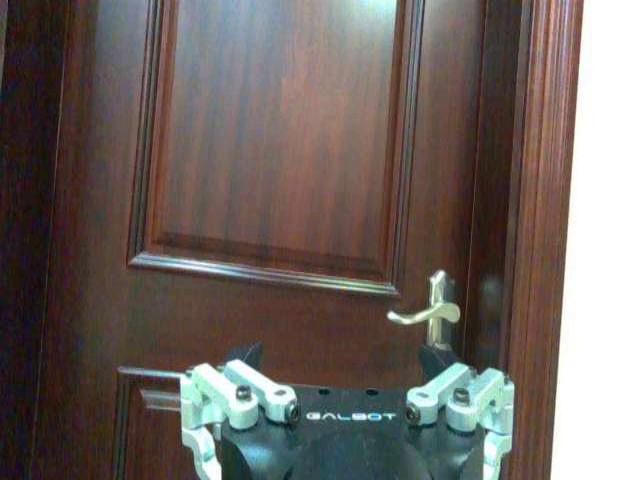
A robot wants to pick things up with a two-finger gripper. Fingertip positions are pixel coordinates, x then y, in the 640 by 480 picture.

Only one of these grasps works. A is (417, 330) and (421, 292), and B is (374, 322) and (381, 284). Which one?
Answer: A

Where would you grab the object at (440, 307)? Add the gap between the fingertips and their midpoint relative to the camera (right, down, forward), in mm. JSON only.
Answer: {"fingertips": [[417, 299], [417, 327]], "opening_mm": 35, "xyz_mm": [151, 85, 531]}

